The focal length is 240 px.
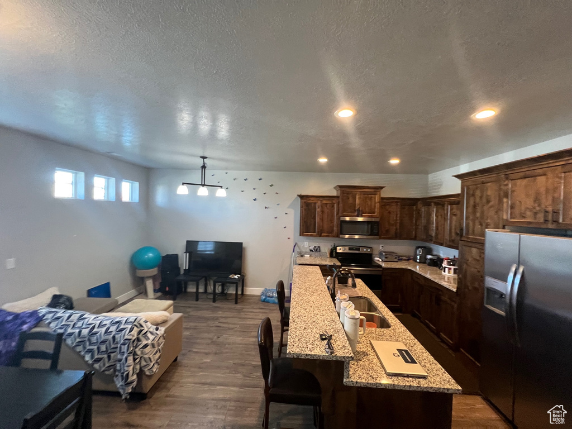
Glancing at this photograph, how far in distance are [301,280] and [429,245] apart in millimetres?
3378

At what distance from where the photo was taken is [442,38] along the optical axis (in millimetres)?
1135

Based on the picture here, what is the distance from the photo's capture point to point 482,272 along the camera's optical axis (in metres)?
2.59

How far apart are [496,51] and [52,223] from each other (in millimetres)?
4873

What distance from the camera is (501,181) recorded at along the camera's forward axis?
94.9 inches

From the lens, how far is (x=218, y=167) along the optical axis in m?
5.07

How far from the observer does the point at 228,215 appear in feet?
17.8

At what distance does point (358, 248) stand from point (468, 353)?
231 centimetres

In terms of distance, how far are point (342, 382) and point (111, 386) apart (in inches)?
88.9

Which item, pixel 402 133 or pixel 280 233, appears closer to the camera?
pixel 402 133

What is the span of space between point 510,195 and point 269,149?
267 cm

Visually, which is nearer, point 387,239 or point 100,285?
point 100,285

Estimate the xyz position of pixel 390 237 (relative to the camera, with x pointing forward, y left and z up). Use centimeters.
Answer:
(491, -209, -45)

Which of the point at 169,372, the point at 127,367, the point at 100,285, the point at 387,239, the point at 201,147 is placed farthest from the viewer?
the point at 387,239

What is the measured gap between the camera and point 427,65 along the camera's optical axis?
4.40 feet

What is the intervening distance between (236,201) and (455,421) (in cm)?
465

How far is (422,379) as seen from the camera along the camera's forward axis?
133 cm

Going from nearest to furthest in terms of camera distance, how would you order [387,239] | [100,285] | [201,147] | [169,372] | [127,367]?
[127,367]
[169,372]
[201,147]
[100,285]
[387,239]

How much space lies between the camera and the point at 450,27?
42.0 inches

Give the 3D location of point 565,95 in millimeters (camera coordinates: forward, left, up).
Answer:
(1630, -1858, 794)

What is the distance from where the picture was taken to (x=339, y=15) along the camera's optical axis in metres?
1.03

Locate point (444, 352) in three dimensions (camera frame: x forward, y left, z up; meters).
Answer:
(3.20, -2.08, -1.80)

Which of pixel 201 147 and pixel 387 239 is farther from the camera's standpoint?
pixel 387 239
